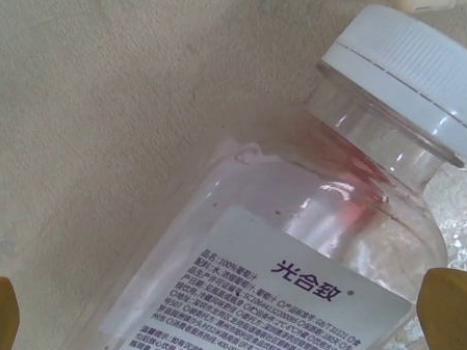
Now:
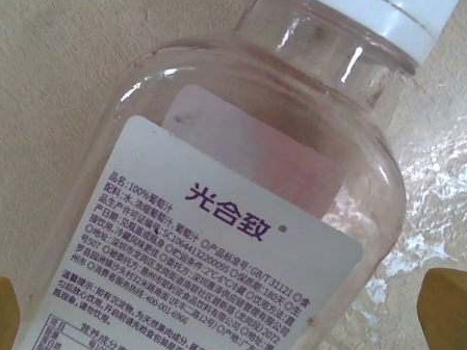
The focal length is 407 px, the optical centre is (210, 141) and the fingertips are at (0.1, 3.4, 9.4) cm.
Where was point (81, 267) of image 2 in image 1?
[160, 323]
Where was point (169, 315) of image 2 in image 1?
out of view
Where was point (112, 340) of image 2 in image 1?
out of view
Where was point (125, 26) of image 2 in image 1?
[176, 104]
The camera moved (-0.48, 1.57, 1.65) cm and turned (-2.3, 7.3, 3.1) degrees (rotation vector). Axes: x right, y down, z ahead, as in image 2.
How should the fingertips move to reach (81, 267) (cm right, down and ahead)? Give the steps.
In image 1: (160, 323)
Lens distortion: small
Corrected for the turn = (160, 323) rotated by (2.3, -7.3, -3.1) degrees = (117, 311)
Parallax in y = 311 - 267 = 44 px
Pixels from centre = 311 - 141 = 170 px
Depth = (focal length * move down - pixels from centre * move ahead) / parallax = (407 * 1.57 - 170 * 1.65) / 44 = (638.99 - 280.5) / 44 = 358.49 / 44 = 8.1 cm
Right of the camera = (x - centre x) * depth / focal length = (81 - 210) * 8.1 / 407 = -2.6 cm
Down from the camera = (y - centre y) * depth / focal length = (267 - 141) * 8.1 / 407 = 2.5 cm
Offset = (right, down, depth) - fingertips = (-2.6, 2.5, 8.1) - (0.1, 3.4, 9.4) = (-2.7, -0.9, -1.3) cm
Would closing now pinch that exact spot? maybe
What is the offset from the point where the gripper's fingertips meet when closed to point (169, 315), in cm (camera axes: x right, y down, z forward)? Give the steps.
In image 1: out of view, so can't triangulate
Depth by eye: about 9.0 cm
Right of the camera = (x - centre x) * depth / focal length = (169 - 210) * 9.0 / 407 = -0.9 cm
Down from the camera = (y - centre y) * depth / focal length = (315 - 141) * 9.0 / 407 = 3.8 cm
Offset = (right, down, depth) - fingertips = (-0.9, 3.8, 9.0) - (0.1, 3.4, 9.4) = (-1.0, 0.4, -0.4) cm
Would closing now pinch that exact spot? yes
